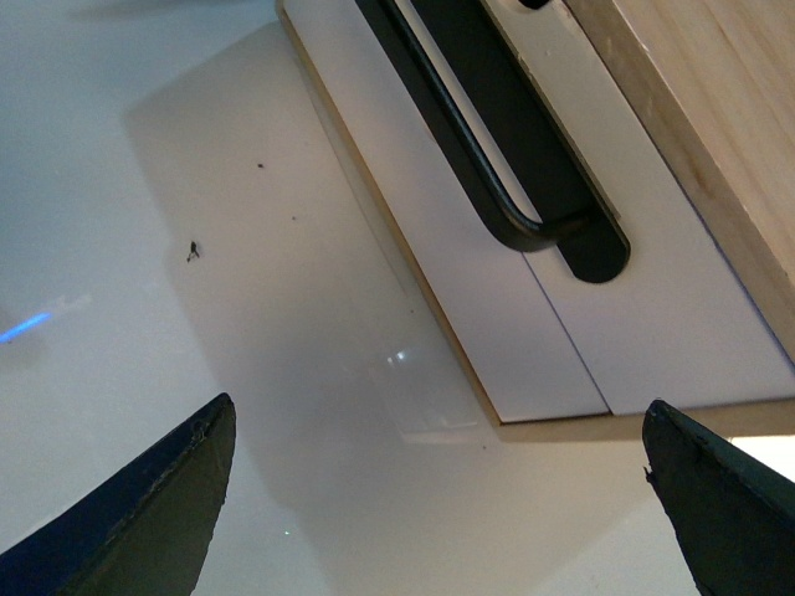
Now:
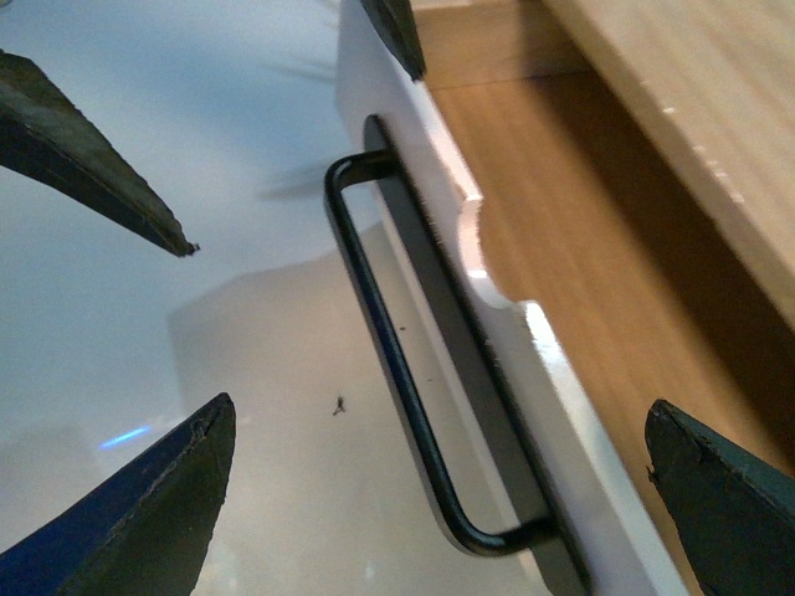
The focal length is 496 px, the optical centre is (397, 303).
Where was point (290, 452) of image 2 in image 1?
[140, 303]
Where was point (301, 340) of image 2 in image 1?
[141, 182]
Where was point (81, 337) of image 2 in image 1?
out of view
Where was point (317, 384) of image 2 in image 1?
[165, 229]
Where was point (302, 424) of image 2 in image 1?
[151, 272]
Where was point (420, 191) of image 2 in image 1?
out of view
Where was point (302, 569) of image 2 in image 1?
[166, 416]
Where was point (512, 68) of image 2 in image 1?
out of view
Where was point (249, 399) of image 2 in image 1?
[84, 250]
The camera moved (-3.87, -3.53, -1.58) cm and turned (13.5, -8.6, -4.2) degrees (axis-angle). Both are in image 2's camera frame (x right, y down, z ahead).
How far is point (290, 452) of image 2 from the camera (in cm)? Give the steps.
In image 1: (140, 303)
Lens distortion: small
With the camera's turn undone = (140, 303) rotated by (-13.5, 8.6, 4.2) degrees = (220, 403)
Shift in x = 220 - 290 = -70 px
Pixels from centre = 220 - 397 = -177 px
Depth = (focal length * move right - pixels from centre * move ahead) / shift = (496 * (-3.87) - (-177) * (-1.58)) / (-70) = (-1919.52 - 279.66) / (-70) = -2199.18 / (-70) = 31.4 cm
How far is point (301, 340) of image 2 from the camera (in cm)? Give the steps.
In image 1: (141, 182)
Lens distortion: small
With the camera's turn undone = (141, 182) rotated by (-13.5, 8.6, 4.2) degrees = (240, 291)
Shift in x = 240 - 301 = -61 px
Pixels from centre = 240 - 397 = -157 px
Depth = (focal length * move right - pixels from centre * move ahead) / shift = (496 * (-3.87) - (-157) * (-1.58)) / (-61) = (-1919.52 - 248.06) / (-61) = -2167.58 / (-61) = 35.5 cm
